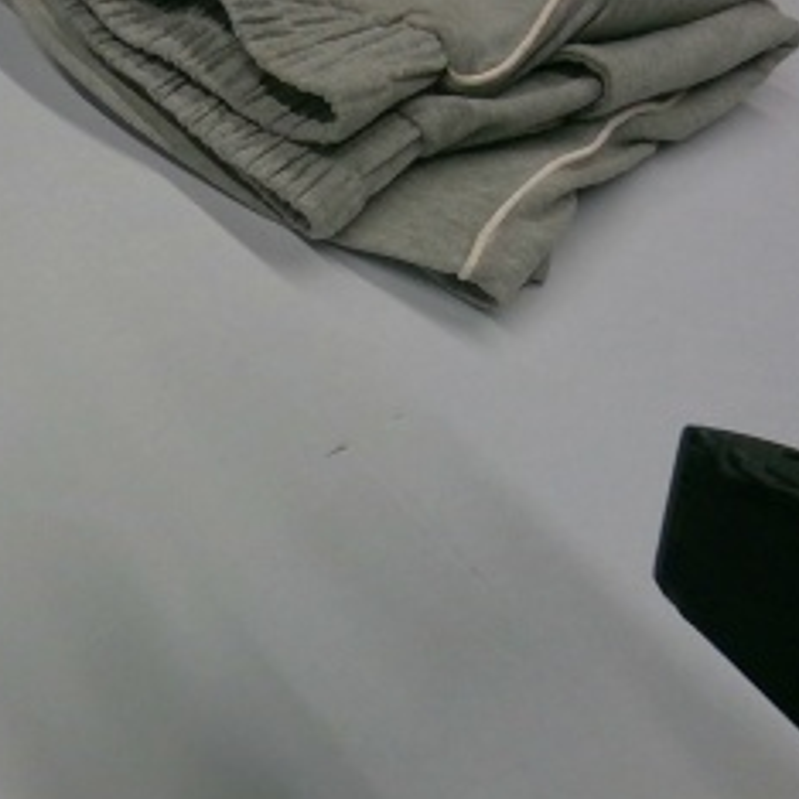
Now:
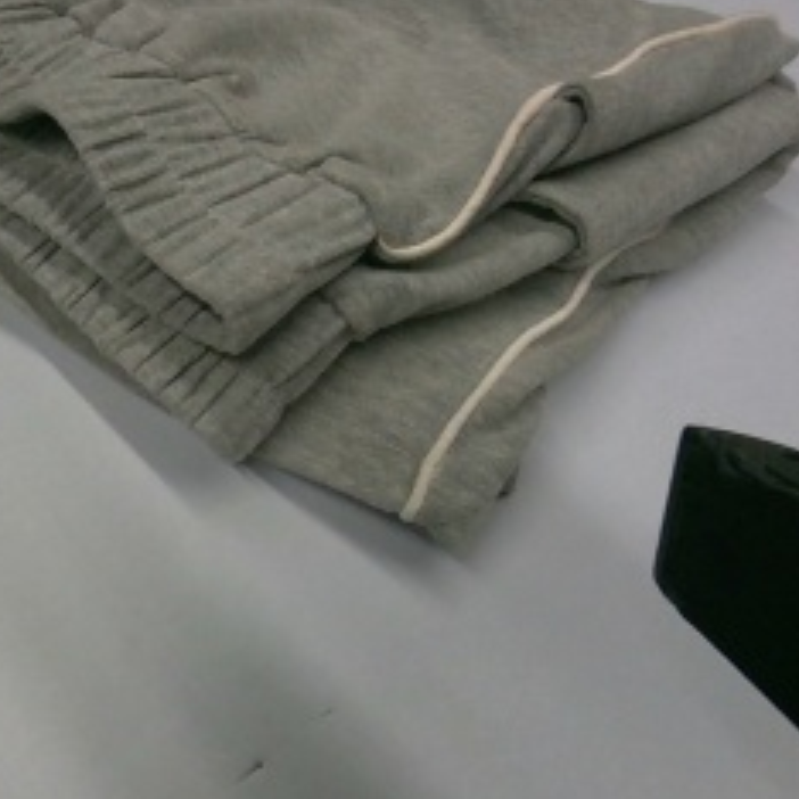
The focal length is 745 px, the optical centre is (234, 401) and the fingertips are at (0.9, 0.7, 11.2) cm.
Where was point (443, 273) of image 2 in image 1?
[498, 101]
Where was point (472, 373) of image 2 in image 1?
[517, 181]
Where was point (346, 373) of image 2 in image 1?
[413, 186]
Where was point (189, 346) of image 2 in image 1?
[294, 147]
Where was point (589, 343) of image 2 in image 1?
[608, 172]
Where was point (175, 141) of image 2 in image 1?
[288, 0]
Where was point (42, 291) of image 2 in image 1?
[169, 115]
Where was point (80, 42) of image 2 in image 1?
out of view
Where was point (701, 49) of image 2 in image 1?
out of view
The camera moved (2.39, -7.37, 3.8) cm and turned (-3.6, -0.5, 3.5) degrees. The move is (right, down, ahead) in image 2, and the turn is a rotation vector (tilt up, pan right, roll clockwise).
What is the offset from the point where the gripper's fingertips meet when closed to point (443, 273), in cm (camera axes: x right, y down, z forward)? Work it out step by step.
Match in image 1: (498, 101)
Lens distortion: small
With the camera's turn undone = (498, 101) rotated by (3.6, 0.5, -3.5) degrees = (492, 28)
Parallax in y = 28 - 273 = -245 px
Pixels from centre = 28 - 401 = -373 px
Depth = (focal length · move down - pixels from centre · move ahead) / parallax = (745 · (-7.37) - (-373) · 3.8) / (-245) = (-5490.65 - (-1417.4)) / (-245) = -4073.25 / (-245) = 16.6 cm
Right of the camera = (x - centre x) · depth / focal length = (443 - 234) · 16.6 / 745 = 4.7 cm
Down from the camera = (y - centre y) · depth / focal length = (273 - 401) · 16.6 / 745 = -2.9 cm
From the fingertips = (right, down, depth) - fingertips = (4.7, -2.9, 16.6) - (0.9, 0.7, 11.2) = (3.8, -3.6, 5.4) cm
Between the fingers? no
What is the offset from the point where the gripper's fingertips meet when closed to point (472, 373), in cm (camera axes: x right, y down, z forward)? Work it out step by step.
Match in image 1: (517, 181)
Lens distortion: small
With the camera's turn undone = (517, 181) rotated by (3.6, 0.5, -3.5) degrees = (515, 111)
Parallax in y = 111 - 373 = -262 px
Pixels from centre = 111 - 401 = -290 px
Depth = (focal length · move down - pixels from centre · move ahead) / parallax = (745 · (-7.37) - (-290) · 3.8) / (-262) = (-5490.65 - (-1102)) / (-262) = -4388.65 / (-262) = 16.8 cm
Right of the camera = (x - centre x) · depth / focal length = (472 - 234) · 16.8 / 745 = 5.4 cm
Down from the camera = (y - centre y) · depth / focal length = (373 - 401) · 16.8 / 745 = -0.6 cm
From the fingertips = (right, down, depth) - fingertips = (5.4, -0.6, 16.8) - (0.9, 0.7, 11.2) = (4.5, -1.3, 5.6) cm
Between the fingers? no
